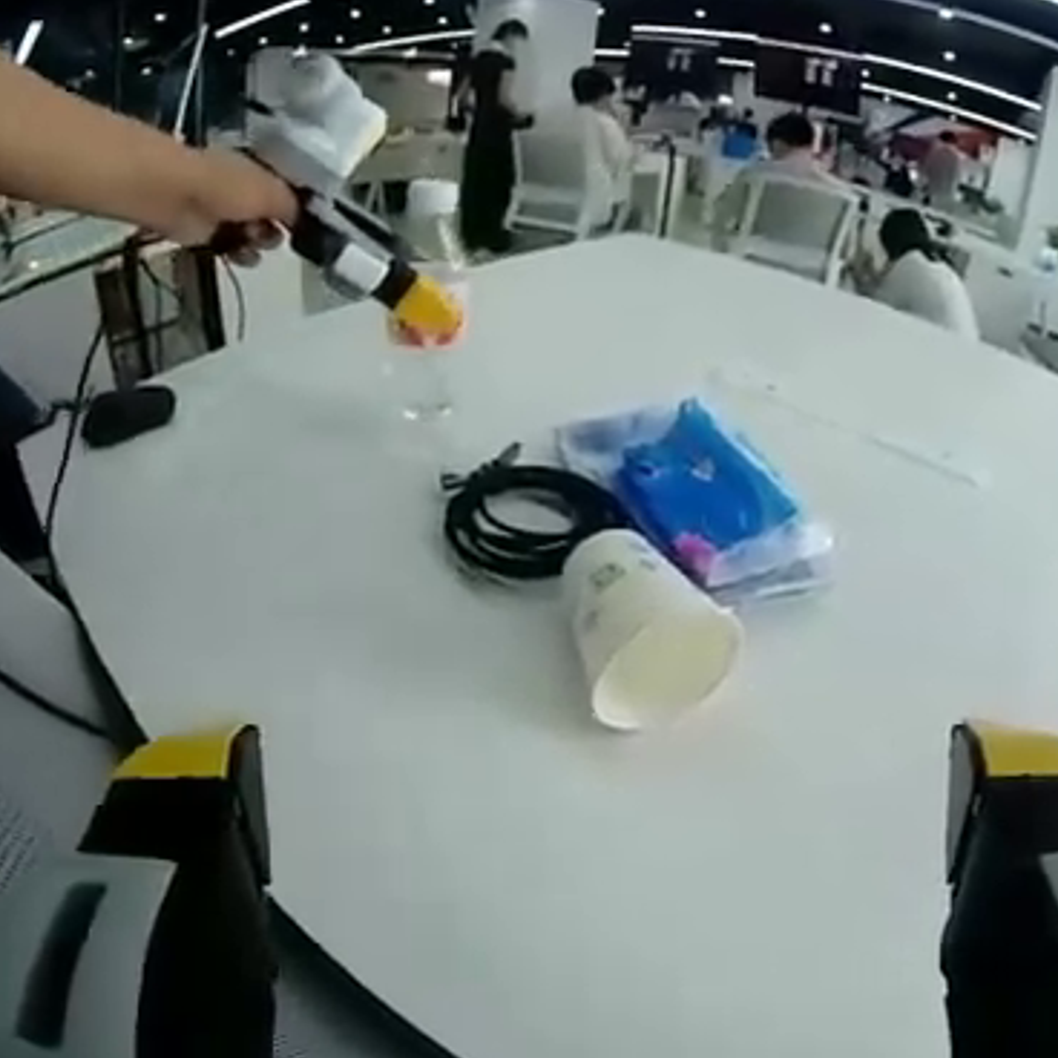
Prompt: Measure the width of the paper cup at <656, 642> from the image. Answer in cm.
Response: 6.5

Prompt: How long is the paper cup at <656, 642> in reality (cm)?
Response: 9.2

